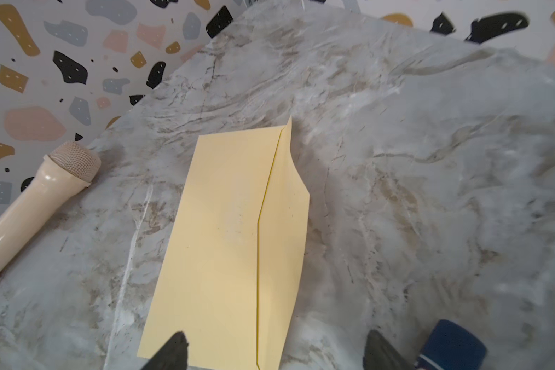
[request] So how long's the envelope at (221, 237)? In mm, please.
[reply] It measures roughly 219 millimetres.
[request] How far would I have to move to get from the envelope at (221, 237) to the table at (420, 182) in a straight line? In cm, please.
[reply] Estimated: 18.0 centimetres.
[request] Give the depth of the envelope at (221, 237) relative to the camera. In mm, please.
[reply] 224 millimetres or so.
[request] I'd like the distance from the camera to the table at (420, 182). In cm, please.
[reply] Maybe 20.2 centimetres.
